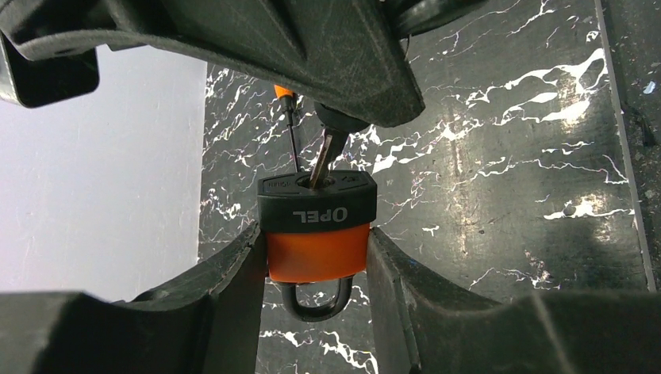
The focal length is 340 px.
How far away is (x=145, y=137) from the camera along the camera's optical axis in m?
0.69

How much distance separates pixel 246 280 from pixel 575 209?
0.21 metres

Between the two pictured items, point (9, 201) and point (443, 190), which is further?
point (9, 201)

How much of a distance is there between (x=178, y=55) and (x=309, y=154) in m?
0.52

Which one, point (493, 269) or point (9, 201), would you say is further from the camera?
point (9, 201)

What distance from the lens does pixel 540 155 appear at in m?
0.23

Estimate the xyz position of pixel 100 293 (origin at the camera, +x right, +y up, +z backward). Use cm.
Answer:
(-41.1, -19.1, -59.5)

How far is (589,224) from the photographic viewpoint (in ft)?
0.68

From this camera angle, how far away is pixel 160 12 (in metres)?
0.10

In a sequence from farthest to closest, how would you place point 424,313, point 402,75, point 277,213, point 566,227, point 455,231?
1. point 455,231
2. point 566,227
3. point 277,213
4. point 402,75
5. point 424,313

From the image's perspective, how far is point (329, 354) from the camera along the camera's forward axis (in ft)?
1.21

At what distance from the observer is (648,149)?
19.4cm

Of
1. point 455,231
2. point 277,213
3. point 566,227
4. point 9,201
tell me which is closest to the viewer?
point 277,213

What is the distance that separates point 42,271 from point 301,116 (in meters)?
0.50

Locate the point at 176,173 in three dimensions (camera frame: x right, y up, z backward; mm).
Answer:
(-327, 30, -719)

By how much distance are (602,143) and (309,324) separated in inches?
12.96

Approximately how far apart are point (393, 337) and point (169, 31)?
0.11 meters

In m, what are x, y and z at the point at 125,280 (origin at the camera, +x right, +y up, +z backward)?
(-0.383, -0.174, -0.625)

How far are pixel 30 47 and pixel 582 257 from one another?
0.28 meters

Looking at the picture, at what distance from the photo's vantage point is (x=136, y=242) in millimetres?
647

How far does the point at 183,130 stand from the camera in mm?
745

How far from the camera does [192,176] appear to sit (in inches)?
29.17
